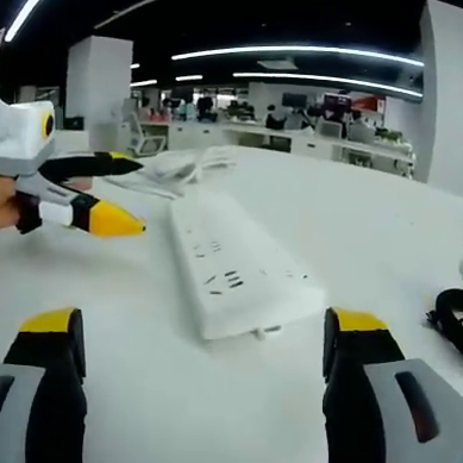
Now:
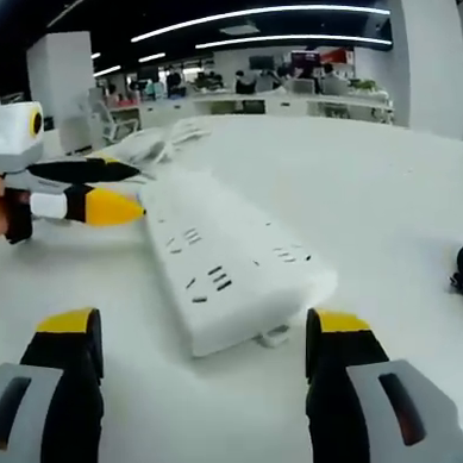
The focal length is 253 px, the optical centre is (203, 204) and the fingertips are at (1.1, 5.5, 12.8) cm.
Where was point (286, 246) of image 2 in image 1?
[288, 265]
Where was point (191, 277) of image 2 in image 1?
[210, 276]
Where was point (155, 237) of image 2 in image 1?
[182, 243]
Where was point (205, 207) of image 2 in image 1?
[226, 226]
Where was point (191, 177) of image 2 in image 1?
[216, 200]
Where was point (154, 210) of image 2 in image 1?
[182, 222]
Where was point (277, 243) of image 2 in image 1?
[282, 262]
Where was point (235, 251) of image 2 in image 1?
[247, 262]
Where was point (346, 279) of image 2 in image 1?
[336, 301]
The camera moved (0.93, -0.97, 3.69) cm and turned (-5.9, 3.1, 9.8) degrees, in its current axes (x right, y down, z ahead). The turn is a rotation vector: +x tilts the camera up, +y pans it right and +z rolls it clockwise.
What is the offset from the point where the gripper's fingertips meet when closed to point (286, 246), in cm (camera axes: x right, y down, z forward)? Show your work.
Same point in image 1: (288, 265)
Lens distortion: small
Corrected for the turn = (288, 265) rotated by (5.9, -3.1, -9.8) degrees = (278, 224)
Parallax in y = 224 − 246 = -22 px
Pixels from centre = 224 − 204 = 20 px
Depth = (focal length × move down − pixels from centre × move ahead) / parallax = (253 × (-0.97) − 20 × 3.69) / (-22) = (-245.41 − 73.8) / (-22) = -319.21 / (-22) = 14.5 cm
Right of the camera ≈ 5.0 cm
Down from the camera ≈ 2.6 cm
From the fingertips = (right, down, depth) − fingertips = (5.0, 2.6, 14.5) − (1.1, 5.5, 12.8) = (3.9, -2.9, 1.7) cm
Between the fingers? no
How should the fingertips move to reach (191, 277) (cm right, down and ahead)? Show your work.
Same point in image 1: (210, 276)
Lens distortion: small
Corrected for the turn = (210, 276) rotated by (5.9, -3.1, -9.8) degrees = (206, 248)
Parallax in y = 248 − 277 = -29 px
Pixels from centre = 248 − 204 = 44 px
Depth = (focal length × move down − pixels from centre × move ahead) / parallax = (253 × (-0.97) − 44 × 3.69) / (-29) = (-245.41 − 162.36) / (-29) = -407.77 / (-29) = 14.1 cm
Right of the camera ≈ -0.7 cm
Down from the camera ≈ 4.2 cm
From the fingertips = (right, down, depth) − fingertips = (-0.7, 4.2, 14.1) − (1.1, 5.5, 12.8) = (-1.8, -1.3, 1.3) cm
Between the fingers? maybe
